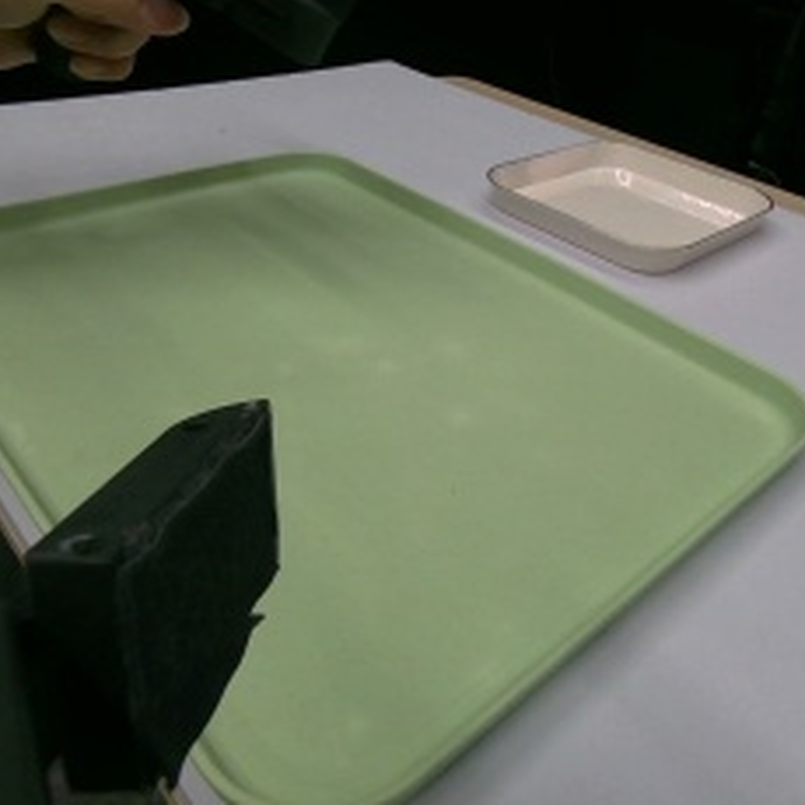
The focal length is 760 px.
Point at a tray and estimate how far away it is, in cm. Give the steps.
Position in the image: (642, 208)
Opposite edges: (498, 164), (734, 240)
Apparent span = √((734 - 498)² + (240 - 164)²) = 248 px
Real span ≈ 16.2 cm
Distance = focal length × real span / apparent span = 760 × 16.2 / 248 = 49.6 cm
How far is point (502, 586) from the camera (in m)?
0.24
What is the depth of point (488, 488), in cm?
27.3
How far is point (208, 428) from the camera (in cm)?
8.7
